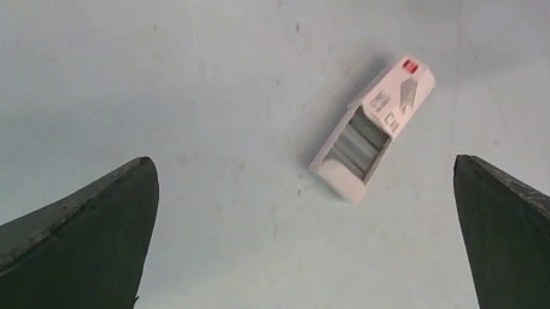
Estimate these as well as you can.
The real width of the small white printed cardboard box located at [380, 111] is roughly 3.2 centimeters.
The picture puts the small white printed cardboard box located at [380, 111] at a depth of 29.4 centimeters.
